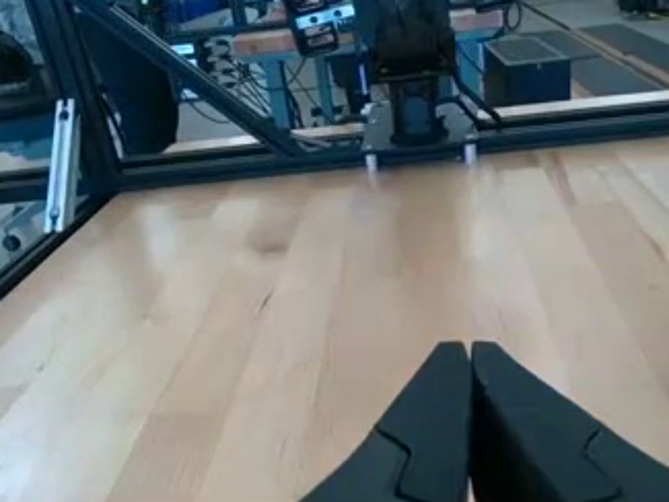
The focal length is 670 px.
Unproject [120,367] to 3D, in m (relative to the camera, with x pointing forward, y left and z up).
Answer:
(0.438, 0.135, -0.074)

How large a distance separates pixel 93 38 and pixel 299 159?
261mm

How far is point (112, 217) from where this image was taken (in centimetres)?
72.1

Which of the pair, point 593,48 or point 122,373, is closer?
point 122,373

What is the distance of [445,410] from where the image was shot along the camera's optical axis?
0.254 ft

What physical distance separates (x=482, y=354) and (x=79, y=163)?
74.6cm

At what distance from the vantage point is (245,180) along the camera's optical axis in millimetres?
770

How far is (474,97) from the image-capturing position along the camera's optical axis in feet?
2.422

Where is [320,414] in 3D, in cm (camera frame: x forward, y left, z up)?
(36.0, 0.7, -8.8)

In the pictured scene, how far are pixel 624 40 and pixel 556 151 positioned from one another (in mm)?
4426

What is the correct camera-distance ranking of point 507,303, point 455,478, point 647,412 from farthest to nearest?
point 507,303 > point 647,412 > point 455,478

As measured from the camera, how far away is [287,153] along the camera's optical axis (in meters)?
0.765

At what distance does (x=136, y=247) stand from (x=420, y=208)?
26.1cm

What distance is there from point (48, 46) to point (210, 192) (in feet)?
0.735

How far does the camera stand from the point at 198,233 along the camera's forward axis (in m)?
0.636

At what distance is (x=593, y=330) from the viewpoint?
38.6 centimetres

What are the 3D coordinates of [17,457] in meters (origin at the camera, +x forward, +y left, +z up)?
(0.372, 0.169, -0.111)

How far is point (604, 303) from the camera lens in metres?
0.413

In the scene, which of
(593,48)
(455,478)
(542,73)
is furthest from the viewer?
(593,48)

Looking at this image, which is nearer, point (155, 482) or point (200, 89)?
point (155, 482)

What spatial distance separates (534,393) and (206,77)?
716 millimetres

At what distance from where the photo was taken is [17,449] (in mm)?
378

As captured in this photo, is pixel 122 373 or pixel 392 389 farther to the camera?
pixel 122 373
